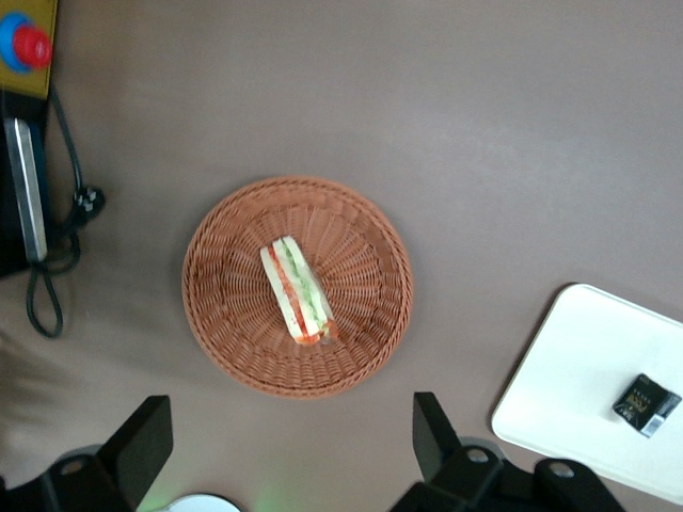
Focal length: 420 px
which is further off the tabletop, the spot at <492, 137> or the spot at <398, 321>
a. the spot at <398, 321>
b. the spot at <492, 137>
a. the spot at <398, 321>
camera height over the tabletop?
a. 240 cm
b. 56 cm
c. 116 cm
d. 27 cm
b. 56 cm
